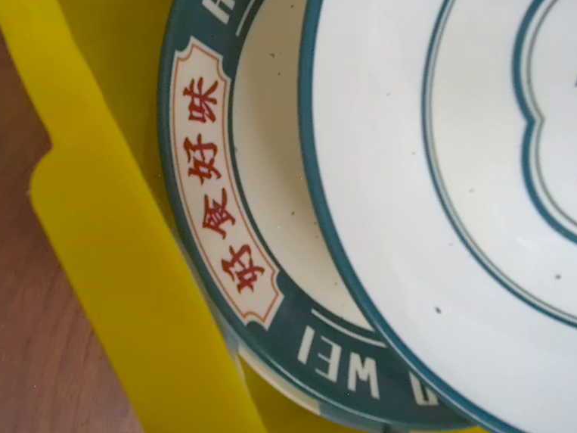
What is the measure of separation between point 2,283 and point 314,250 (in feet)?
0.360

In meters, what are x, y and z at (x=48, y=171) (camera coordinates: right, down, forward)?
(-0.045, -0.008, 0.091)

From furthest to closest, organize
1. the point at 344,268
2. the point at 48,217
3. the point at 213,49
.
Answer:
the point at 213,49, the point at 344,268, the point at 48,217

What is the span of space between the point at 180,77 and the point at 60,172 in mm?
73

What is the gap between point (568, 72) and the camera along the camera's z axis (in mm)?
140

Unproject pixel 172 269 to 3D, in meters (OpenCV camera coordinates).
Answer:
(-0.023, 0.009, 0.098)

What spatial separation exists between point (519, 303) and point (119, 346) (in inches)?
4.18

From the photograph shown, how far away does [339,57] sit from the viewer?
133mm

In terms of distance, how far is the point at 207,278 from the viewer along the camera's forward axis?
15.8 cm

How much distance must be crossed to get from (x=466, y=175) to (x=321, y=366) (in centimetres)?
7.4

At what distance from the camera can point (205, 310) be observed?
10.1cm

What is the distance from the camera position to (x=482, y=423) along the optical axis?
0.142 meters

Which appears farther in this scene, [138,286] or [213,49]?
[213,49]

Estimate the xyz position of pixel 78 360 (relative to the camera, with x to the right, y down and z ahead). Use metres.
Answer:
(-0.076, 0.048, 0.184)

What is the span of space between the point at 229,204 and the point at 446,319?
7.1cm

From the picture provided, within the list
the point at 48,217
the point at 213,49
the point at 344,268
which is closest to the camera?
the point at 48,217

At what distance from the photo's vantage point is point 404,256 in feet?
0.459

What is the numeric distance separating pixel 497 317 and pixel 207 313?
84mm

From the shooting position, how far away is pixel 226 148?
0.538 ft

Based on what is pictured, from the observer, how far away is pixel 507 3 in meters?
0.135

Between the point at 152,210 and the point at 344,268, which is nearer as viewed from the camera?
the point at 152,210

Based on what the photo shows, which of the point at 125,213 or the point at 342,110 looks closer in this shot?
the point at 125,213

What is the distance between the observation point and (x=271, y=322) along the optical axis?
168mm
